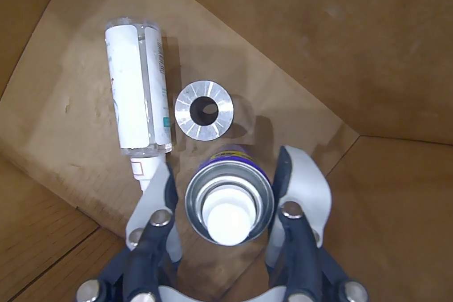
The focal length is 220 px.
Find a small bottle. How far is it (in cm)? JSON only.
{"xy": [135, 52], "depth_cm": 14.8}
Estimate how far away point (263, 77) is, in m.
0.18
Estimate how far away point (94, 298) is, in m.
0.06
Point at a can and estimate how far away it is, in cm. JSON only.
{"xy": [230, 199], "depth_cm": 8.3}
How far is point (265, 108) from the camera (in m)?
0.19
